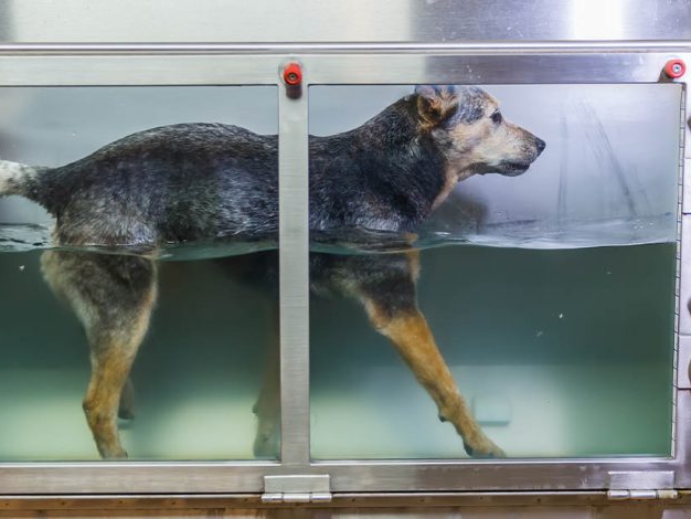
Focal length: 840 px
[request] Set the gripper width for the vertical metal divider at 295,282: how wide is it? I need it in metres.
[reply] 0.045 metres
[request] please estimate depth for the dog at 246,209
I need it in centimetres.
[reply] 142.6 centimetres
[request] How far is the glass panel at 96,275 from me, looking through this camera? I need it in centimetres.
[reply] 144.5 centimetres
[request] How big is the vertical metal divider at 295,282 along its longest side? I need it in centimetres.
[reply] 64.8 centimetres
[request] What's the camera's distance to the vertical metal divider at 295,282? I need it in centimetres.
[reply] 142.7 centimetres
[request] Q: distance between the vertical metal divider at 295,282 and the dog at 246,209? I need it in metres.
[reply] 0.149 metres
